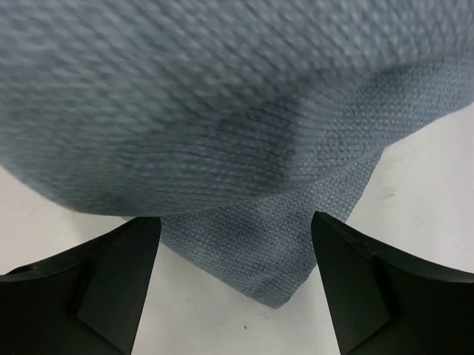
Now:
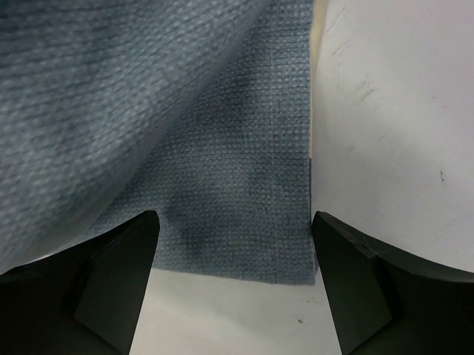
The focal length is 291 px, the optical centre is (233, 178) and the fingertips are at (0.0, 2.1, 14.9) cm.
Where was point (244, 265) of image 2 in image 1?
[238, 279]
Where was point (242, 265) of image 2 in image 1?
[236, 279]
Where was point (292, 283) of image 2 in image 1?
[262, 302]
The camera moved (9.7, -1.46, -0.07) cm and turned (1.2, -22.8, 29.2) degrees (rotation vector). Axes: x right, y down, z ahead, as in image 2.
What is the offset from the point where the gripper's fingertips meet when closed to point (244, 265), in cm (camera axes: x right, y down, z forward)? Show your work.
Match in image 1: (238, 279)
Lens distortion: small
Without the rotation = (238, 279) rotated by (-1.2, 22.8, -29.2) degrees = (417, 250)
Disparity in x = 417 - 244 = 173 px
Pixels from centre = 417 - 233 = 184 px
Depth = (focal length * move right - pixels from centre * move ahead) / disparity = (291 * 9.7 - 184 * (-0.07)) / 173 = (2822.7 - (-12.88)) / 173 = 2835.58 / 173 = 16.4 cm
Right of the camera = (x - centre x) * depth / focal length = (244 - 233) * 16.4 / 291 = 0.6 cm
Down from the camera = (y - centre y) * depth / focal length = (265 - 178) * 16.4 / 291 = 4.9 cm
Offset = (right, down, depth) - fingertips = (0.6, 4.9, 16.4) - (0.0, 2.1, 14.9) = (0.6, 2.8, 1.5) cm
If I closed now, would that point be between the fingertips? no
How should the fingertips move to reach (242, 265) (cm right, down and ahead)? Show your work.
Match in image 1: (236, 279)
Lens distortion: small
Without the rotation = (236, 279) rotated by (-1.2, 22.8, -29.2) degrees = (414, 251)
Disparity in x = 414 - 242 = 172 px
Pixels from centre = 414 - 233 = 181 px
Depth = (focal length * move right - pixels from centre * move ahead) / disparity = (291 * 9.7 - 181 * (-0.07)) / 172 = (2822.7 - (-12.67)) / 172 = 2835.37 / 172 = 16.5 cm
Right of the camera = (x - centre x) * depth / focal length = (242 - 233) * 16.5 / 291 = 0.5 cm
Down from the camera = (y - centre y) * depth / focal length = (265 - 178) * 16.5 / 291 = 4.9 cm
Offset = (right, down, depth) - fingertips = (0.5, 4.9, 16.5) - (0.0, 2.1, 14.9) = (0.5, 2.8, 1.6) cm
If I closed now, would that point be between the fingertips? no
